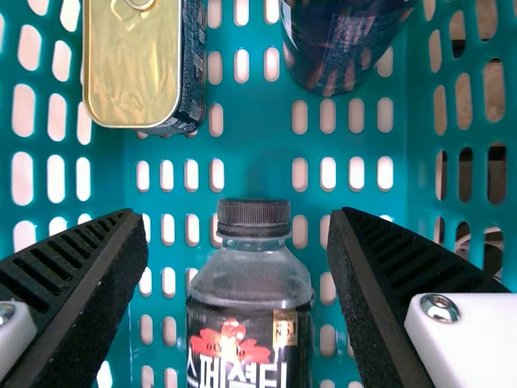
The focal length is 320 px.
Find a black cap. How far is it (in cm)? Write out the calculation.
Pixel: (255, 218)
Endpoints: (218, 218), (289, 218)
Apparent span = 289 - 218 = 71 px
True span ≈ 3.8 cm
Distance from the camera = focal length * true span / apparent span = 320 * 3.8 / 71 = 17.1 cm
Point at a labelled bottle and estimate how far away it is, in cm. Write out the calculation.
Pixel: (250, 295)
Endpoints: (189, 293), (313, 293)
Apparent span = 313 - 189 = 124 px
True span ≈ 6.3 cm
Distance from the camera = focal length * true span / apparent span = 320 * 6.3 / 124 = 16.3 cm
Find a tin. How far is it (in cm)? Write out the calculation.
Pixel: (144, 56)
Endpoints: (84, 67), (205, 67)
Apparent span = 205 - 84 = 121 px
True span ≈ 6.9 cm
Distance from the camera = focal length * true span / apparent span = 320 * 6.9 / 121 = 18.2 cm
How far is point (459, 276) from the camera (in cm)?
8.0
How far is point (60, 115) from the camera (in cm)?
17.5
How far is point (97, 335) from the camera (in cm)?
8.1
